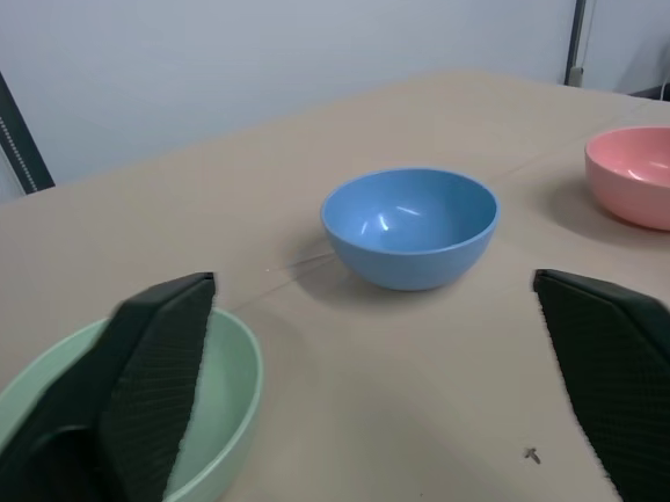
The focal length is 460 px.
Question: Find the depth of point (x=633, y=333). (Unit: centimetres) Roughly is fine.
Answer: 7 centimetres

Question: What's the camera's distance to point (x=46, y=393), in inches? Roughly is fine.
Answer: 2 inches

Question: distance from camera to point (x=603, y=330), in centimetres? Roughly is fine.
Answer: 8 centimetres

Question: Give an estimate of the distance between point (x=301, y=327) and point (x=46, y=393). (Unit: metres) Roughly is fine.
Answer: 0.27 metres

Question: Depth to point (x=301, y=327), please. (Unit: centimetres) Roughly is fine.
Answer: 33 centimetres

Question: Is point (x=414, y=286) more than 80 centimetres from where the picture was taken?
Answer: nope

